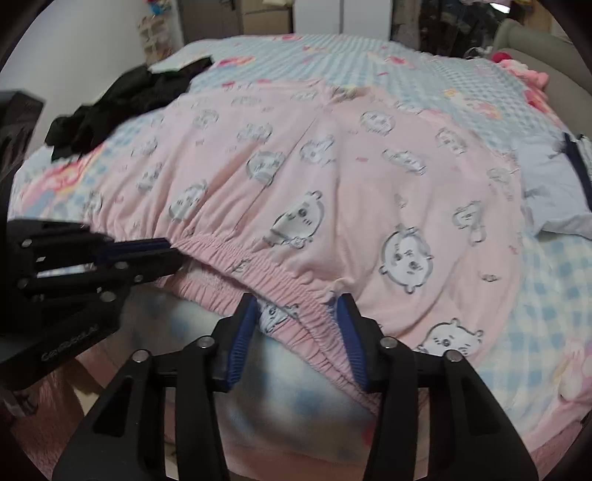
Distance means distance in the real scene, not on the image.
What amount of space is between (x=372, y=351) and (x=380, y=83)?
0.46 m

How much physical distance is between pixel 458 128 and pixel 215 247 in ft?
1.14

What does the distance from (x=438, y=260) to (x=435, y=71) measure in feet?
2.49

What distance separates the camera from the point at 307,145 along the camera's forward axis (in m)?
0.20

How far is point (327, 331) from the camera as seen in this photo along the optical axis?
0.351ft

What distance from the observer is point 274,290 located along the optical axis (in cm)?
12.0

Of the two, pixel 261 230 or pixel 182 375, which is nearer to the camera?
pixel 182 375

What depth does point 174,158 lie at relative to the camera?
0.675 ft

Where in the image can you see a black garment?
(110,107)

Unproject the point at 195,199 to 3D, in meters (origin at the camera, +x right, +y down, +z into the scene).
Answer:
(-0.079, -0.033, 0.168)

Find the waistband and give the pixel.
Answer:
(281, 281)

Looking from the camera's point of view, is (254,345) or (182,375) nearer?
(182,375)

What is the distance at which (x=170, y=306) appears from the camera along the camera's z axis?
12.8cm

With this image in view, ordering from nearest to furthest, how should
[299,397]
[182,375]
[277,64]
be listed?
[182,375], [299,397], [277,64]

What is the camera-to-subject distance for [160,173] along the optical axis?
0.19 metres

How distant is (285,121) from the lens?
0.770 ft

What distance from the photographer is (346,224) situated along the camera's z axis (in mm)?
141

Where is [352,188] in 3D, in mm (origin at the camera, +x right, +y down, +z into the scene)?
(43, -38, 160)

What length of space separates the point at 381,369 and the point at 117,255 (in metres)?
0.14
